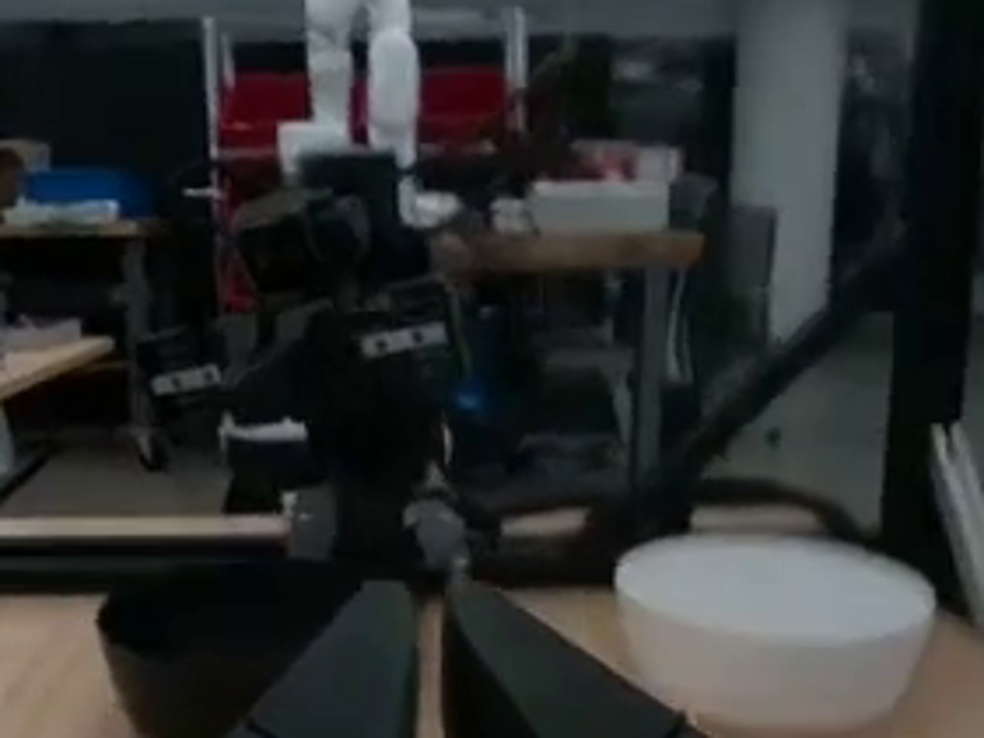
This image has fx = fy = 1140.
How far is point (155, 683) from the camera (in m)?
0.543
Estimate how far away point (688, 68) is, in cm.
449.5
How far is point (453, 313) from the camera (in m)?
0.589
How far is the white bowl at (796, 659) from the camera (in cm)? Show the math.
True size: about 14.1 cm
Edge pixels: (626, 627), (927, 639)
Size in the image = sqrt((927 - 626)^2 + (639 - 627)^2) = 301 px
Distance = focal length * true size / size in the image = 1140 * 14.1 / 301 = 53.4 cm
